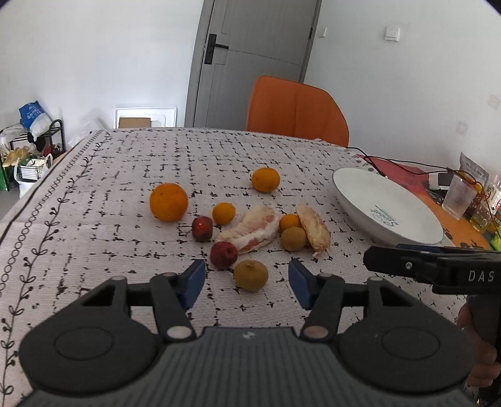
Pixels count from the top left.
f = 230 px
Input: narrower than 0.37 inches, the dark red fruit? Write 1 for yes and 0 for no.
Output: 0
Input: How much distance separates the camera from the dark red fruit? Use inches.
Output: ~8.4 inches
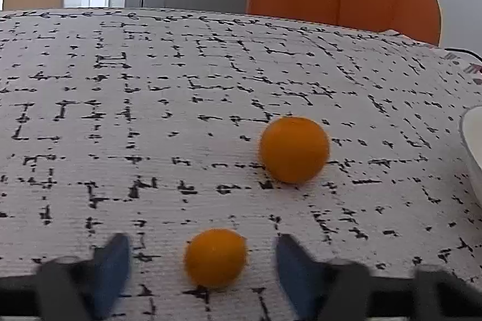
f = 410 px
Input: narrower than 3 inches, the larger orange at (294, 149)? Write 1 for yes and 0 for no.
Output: 1
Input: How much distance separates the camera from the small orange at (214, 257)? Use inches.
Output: ~6.0 inches
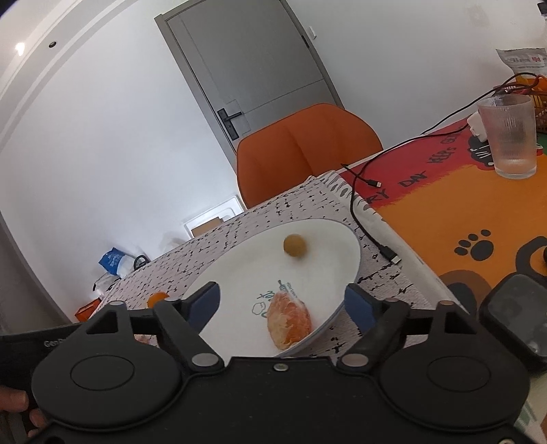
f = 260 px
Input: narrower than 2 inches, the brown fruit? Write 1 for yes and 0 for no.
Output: 1
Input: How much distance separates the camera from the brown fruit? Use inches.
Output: ~11.2 inches
